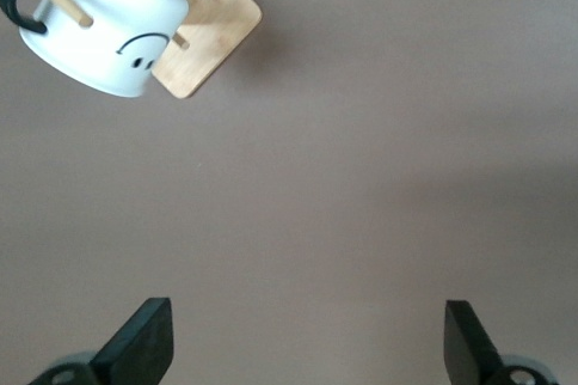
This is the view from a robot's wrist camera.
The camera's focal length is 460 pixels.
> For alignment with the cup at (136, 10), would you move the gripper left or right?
left
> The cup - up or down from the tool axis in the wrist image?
up
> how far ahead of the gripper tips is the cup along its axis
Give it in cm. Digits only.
17.6
